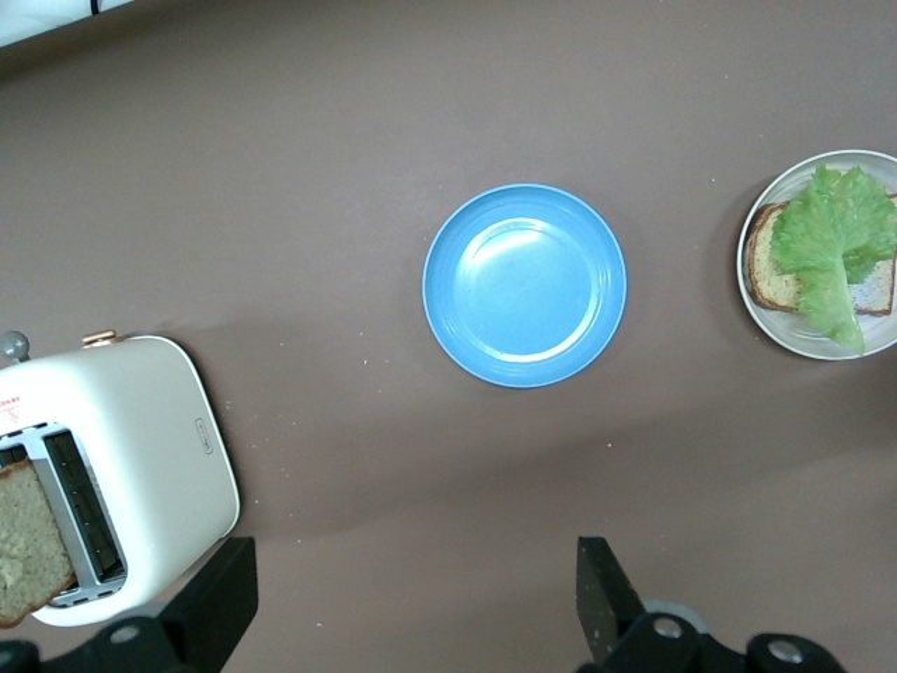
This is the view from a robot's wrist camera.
1. Is the toaster inside a full-height crop that spans from the image's right edge to the gripper? Return JSON.
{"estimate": "no"}
2. Suppose the planner flips the frame vertically. Which side, left or right, holds the toaster? Return JSON.
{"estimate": "left"}
